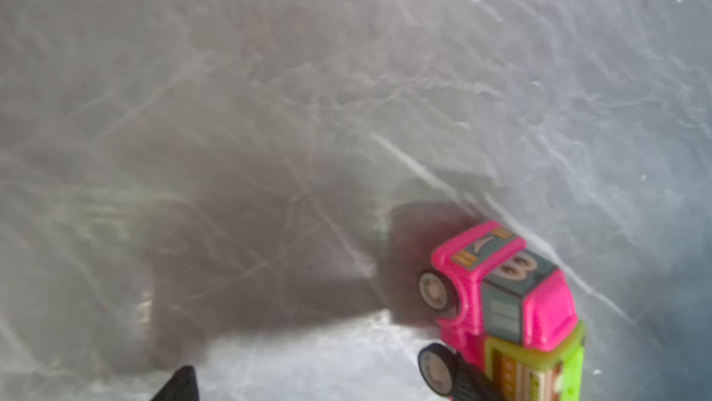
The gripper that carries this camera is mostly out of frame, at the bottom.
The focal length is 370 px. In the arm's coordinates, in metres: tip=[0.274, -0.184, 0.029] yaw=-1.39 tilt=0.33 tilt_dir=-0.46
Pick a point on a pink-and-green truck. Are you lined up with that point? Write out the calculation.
Pink-and-green truck: at (506, 305)
Where the gripper would land: (313, 343)
Offset right in the image ≈ 0.040 m
Offset up in the image ≈ 0.025 m
Image right, in the arm's axes = (cos(yaw), sin(yaw)) = (cos(-1.39), sin(-1.39)) = (0.180, -0.984)
Image up, in the arm's axes = (-sin(yaw), cos(yaw)) = (0.984, 0.180)
Move = offset right × image right + offset up × image up = 0.040 × (0.180, -0.984) + 0.025 × (0.984, 0.180) = (0.032, -0.035) m
Goal = tip + move = (0.274, -0.184) + (0.032, -0.035) = (0.306, -0.219) m
Length of the move = √(0.032² + (-0.035)²) = 0.047 m
Lined up (within 0.02 m)? 0.047 ≥ 0.02, so no
